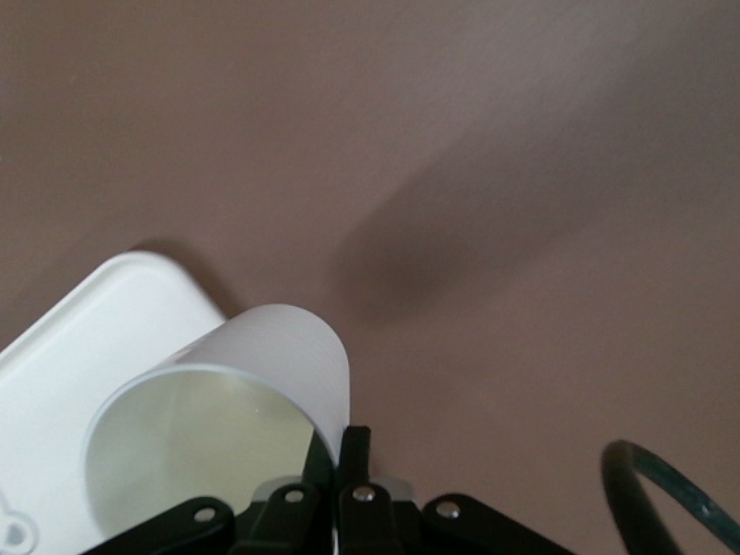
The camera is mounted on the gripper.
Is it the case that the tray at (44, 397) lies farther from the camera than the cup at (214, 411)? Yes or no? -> Yes.
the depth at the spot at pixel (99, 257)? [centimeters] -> 28.9 cm.
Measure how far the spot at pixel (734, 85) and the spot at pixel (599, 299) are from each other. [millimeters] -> 128 mm.
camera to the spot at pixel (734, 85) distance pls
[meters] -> 0.253 m.
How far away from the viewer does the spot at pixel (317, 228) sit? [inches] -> 11.0 in.
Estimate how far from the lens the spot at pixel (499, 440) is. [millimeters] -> 296 mm.
